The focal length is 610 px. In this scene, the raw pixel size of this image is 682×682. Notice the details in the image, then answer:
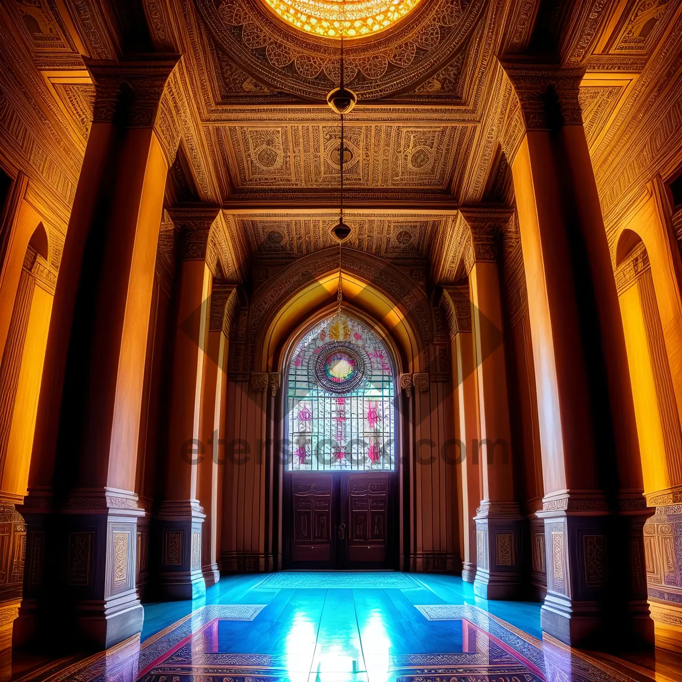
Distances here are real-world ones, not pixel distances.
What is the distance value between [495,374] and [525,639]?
12.8ft

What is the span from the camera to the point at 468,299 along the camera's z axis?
436 inches

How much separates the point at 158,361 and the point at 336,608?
4.35 m

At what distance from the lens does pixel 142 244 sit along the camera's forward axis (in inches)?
227

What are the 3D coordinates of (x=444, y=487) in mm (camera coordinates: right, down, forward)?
(1964, 2786, 11617)

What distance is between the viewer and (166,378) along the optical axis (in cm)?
905

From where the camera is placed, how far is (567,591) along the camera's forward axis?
4.86m

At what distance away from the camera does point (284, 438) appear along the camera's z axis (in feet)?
41.2

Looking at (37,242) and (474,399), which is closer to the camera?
(37,242)

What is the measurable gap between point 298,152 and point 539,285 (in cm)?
455

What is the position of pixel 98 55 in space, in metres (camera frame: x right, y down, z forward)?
(-2.49, -2.93, 6.26)

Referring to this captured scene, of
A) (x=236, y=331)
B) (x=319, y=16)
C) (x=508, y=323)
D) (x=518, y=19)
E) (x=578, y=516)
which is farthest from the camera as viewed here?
(x=236, y=331)

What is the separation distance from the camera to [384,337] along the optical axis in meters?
13.1

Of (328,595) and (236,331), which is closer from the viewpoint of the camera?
(328,595)

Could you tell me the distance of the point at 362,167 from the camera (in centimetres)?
919

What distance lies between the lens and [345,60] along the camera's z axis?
732cm

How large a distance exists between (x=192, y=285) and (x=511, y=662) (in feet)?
20.9

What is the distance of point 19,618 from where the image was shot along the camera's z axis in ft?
14.9

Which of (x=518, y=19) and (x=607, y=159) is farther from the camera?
(x=607, y=159)

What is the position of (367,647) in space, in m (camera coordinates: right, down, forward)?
(0.21, 2.37, 4.71)

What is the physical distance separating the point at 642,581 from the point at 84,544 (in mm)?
4366

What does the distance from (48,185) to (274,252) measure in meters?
5.23

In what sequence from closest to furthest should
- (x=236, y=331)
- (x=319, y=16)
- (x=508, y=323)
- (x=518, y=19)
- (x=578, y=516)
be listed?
1. (x=578, y=516)
2. (x=518, y=19)
3. (x=319, y=16)
4. (x=508, y=323)
5. (x=236, y=331)
